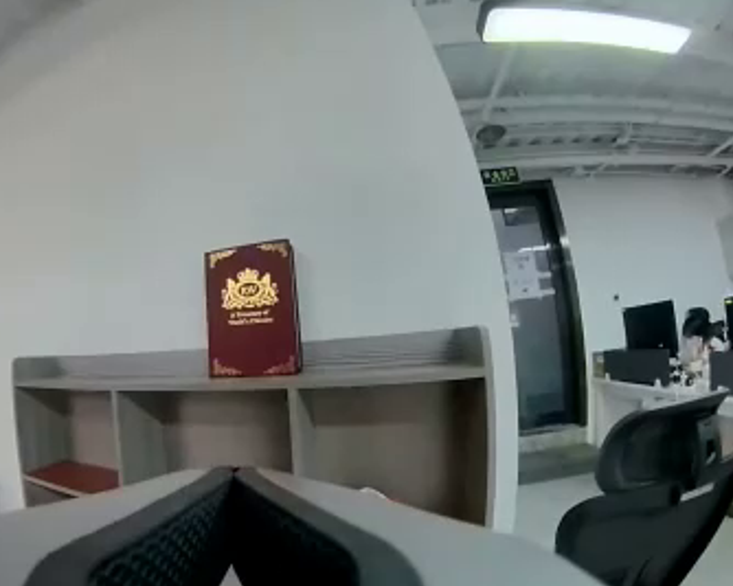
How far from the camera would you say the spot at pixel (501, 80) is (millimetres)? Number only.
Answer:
1908
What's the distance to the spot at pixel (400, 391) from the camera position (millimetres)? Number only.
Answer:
556
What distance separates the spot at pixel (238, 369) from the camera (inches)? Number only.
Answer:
19.6
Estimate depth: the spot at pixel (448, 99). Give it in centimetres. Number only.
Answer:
63.5
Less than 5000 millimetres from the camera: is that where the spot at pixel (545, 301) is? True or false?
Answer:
True
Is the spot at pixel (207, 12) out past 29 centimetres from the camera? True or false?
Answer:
True
